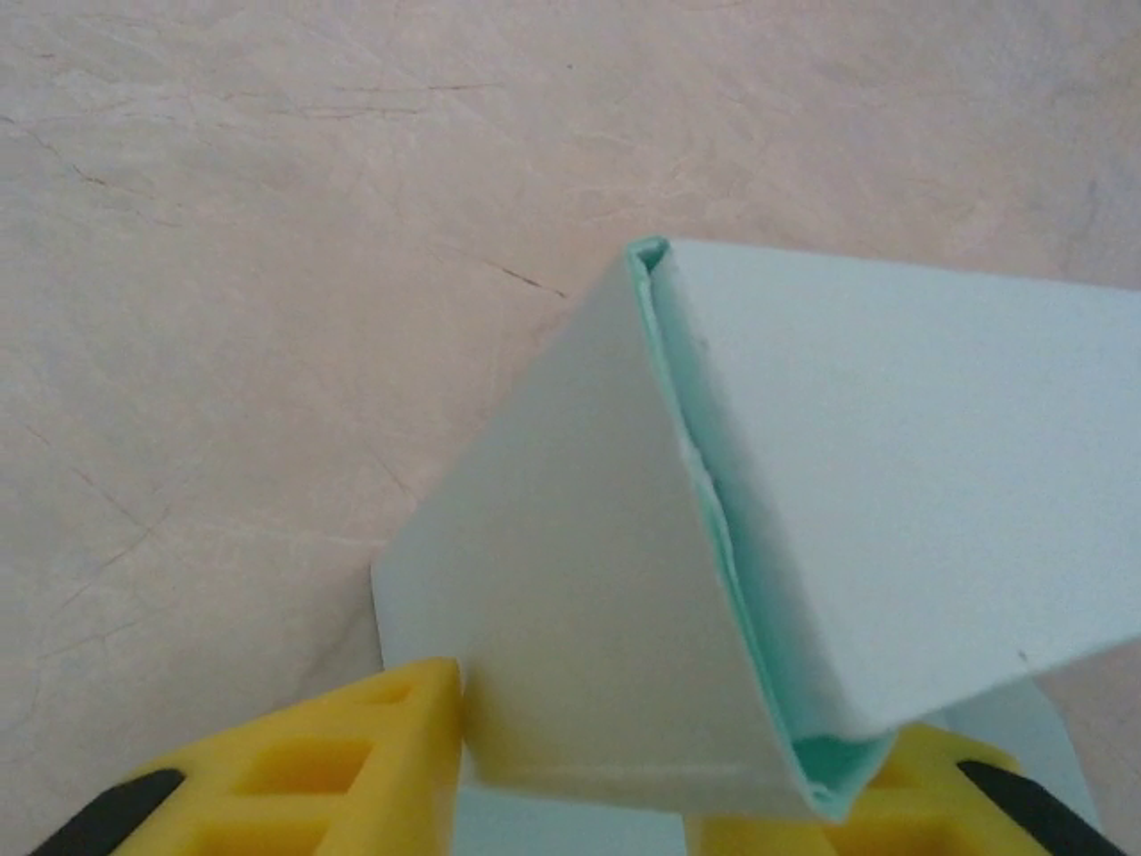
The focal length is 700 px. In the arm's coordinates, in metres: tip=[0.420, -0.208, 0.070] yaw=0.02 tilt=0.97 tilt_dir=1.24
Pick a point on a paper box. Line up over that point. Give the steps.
Paper box: at (797, 500)
Going straight down, the gripper lands at: (566, 695)
Offset right in the image ≈ -0.007 m (as if seen from straight overhead; perspective puts the point's pixel right of the landing spot)
Offset up in the image ≈ 0.010 m
Image right, in the arm's axes = (cos(yaw), sin(yaw)) = (cos(0.02), sin(0.02)) = (1.000, 0.020)
Image up, in the arm's axes = (-sin(yaw), cos(yaw)) = (-0.020, 1.000)
Move = offset right × image right + offset up × image up = -0.007 × (1.000, 0.020) + 0.010 × (-0.020, 1.000) = (-0.007, 0.010) m
New position = tip + move = (0.420, -0.208) + (-0.007, 0.010) = (0.413, -0.198) m
Length of the move = √((-0.007)² + 0.010²) = 0.012 m
Lined up to begin with (within 0.02 m)? 0.012 < 0.02, so yes
